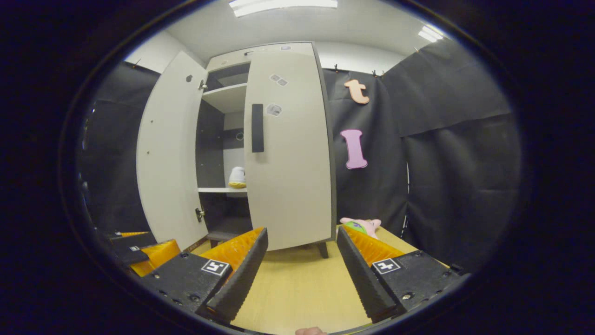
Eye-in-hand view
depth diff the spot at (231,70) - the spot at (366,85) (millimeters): -470
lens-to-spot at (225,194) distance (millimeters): 675
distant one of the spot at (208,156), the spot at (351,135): spot at (351,135)
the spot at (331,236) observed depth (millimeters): 468
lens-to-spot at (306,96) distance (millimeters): 435
